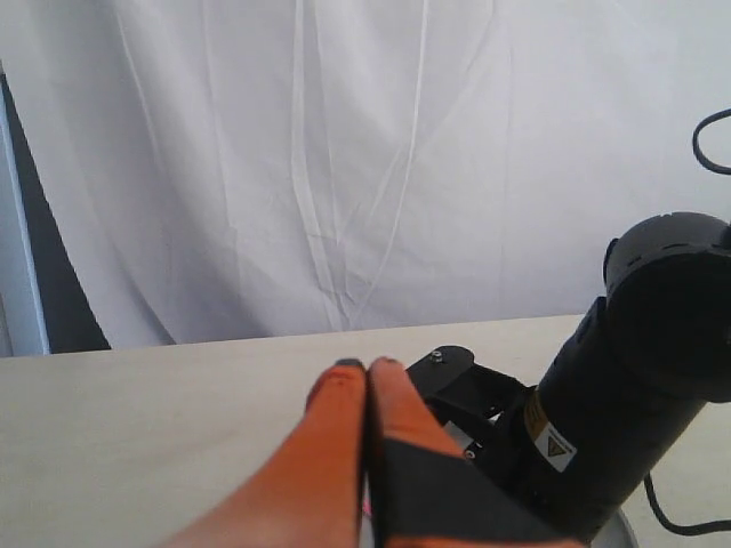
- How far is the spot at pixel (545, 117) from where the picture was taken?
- 69.3 centimeters
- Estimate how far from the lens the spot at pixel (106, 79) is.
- 60.2 centimeters
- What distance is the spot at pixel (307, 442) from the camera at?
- 8.2 centimeters
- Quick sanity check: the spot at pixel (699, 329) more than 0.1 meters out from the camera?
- Yes
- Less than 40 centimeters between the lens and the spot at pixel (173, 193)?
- No
